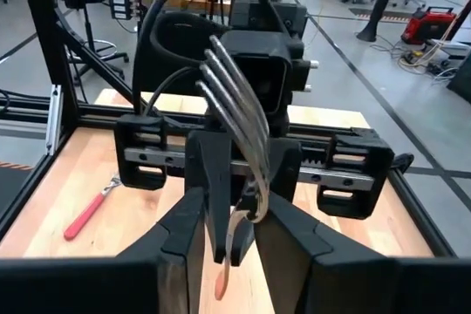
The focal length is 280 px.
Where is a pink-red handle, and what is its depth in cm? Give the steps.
Position in the image: (78, 225)
Endpoints: (65, 239), (104, 195)
Apparent size = √((104 - 65)² + (239 - 195)²) = 59 px
Real size ≈ 9.9 cm
Distance = focal length · real size / apparent size = 280 · 9.9 / 59 = 47.0 cm
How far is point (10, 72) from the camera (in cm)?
263.2
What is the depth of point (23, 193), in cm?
51.1
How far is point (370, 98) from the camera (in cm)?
281.8
